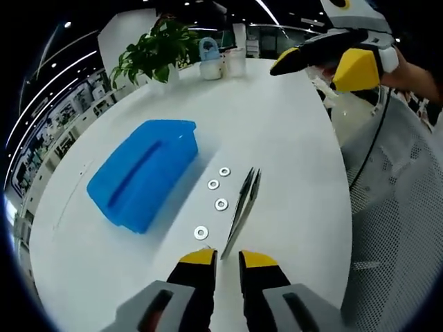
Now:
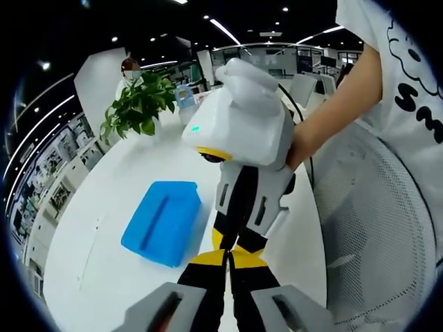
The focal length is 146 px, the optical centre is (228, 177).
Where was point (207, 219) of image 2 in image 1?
[200, 174]
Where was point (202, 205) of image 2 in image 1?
[198, 155]
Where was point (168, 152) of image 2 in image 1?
[178, 100]
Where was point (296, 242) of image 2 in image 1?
[319, 238]
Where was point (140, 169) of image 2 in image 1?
[143, 114]
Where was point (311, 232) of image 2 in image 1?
[340, 227]
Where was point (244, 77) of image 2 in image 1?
moved
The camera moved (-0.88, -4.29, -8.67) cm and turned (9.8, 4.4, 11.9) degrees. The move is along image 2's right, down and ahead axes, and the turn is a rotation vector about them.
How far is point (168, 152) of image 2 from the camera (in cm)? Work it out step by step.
Same point in image 1: (178, 100)
Lens distortion: too large to triangulate
Estimated depth ≈ 51.0 cm
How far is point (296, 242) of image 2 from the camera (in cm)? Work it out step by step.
Same point in image 1: (319, 238)
Lens distortion: too large to triangulate
Estimated depth ≈ 21.5 cm
